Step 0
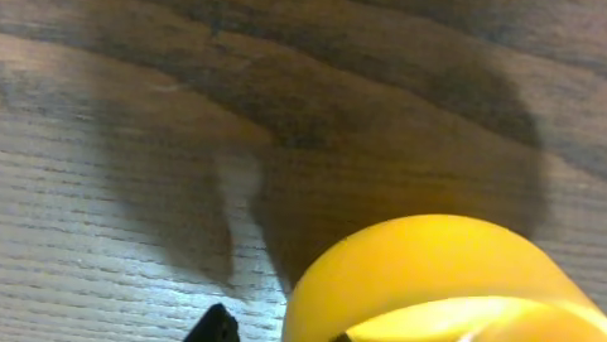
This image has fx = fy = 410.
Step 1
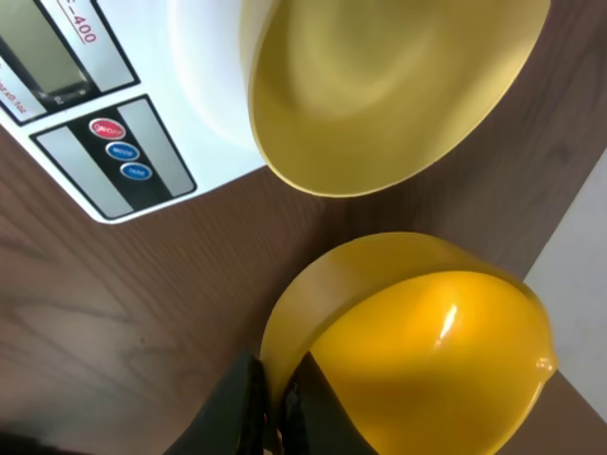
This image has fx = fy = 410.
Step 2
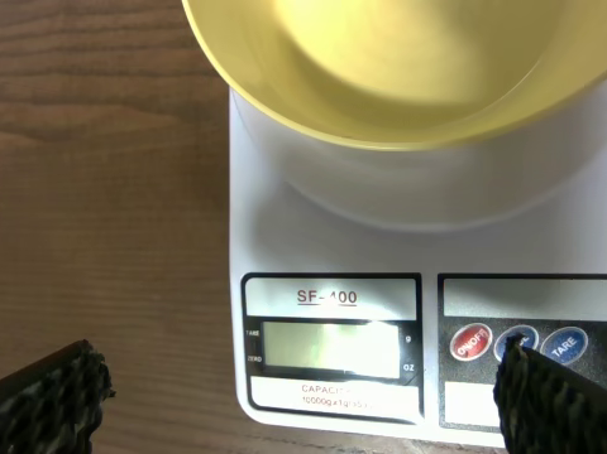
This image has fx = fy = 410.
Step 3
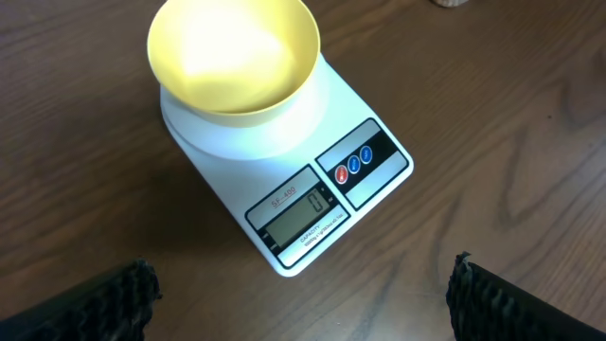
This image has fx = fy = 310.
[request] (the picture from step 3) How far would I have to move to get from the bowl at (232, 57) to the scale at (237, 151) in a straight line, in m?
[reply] 0.083 m
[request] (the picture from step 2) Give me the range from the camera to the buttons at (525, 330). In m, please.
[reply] 0.137 m
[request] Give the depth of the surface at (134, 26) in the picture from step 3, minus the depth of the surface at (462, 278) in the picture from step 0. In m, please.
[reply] 0.235 m
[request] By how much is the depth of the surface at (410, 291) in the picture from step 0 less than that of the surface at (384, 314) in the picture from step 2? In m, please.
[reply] 0.073 m
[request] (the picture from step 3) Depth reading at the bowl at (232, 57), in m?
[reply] 0.259 m
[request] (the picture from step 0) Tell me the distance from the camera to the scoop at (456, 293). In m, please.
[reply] 0.073 m
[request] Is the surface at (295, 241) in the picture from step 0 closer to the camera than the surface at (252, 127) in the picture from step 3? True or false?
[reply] true
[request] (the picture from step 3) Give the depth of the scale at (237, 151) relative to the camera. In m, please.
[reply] 0.241 m
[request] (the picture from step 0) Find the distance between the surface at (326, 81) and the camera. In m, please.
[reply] 0.088 m
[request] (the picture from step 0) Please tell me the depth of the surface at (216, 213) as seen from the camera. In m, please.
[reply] 0.096 m
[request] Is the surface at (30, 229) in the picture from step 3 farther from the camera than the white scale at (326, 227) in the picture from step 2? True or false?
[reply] true
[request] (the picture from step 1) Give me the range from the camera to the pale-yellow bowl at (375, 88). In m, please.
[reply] 0.204 m
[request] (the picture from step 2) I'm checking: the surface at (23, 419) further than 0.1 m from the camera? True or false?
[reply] false
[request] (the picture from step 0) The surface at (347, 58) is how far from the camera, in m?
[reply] 0.087 m
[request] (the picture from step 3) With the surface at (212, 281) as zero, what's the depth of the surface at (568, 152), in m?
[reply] 0.067 m
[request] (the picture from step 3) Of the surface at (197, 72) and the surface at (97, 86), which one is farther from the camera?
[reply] the surface at (97, 86)
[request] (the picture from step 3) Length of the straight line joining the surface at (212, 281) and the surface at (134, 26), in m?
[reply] 0.265 m
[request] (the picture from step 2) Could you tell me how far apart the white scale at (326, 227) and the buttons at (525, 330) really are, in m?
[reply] 0.076 m
